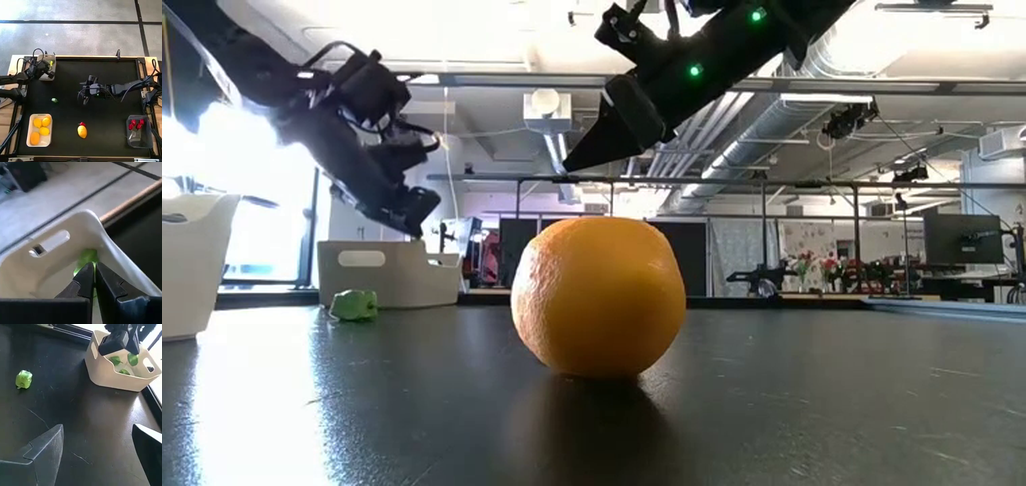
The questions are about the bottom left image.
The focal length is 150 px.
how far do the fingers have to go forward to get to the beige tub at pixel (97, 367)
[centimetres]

25.8 cm

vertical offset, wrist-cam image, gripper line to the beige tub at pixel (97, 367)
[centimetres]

Up: 1.9 cm

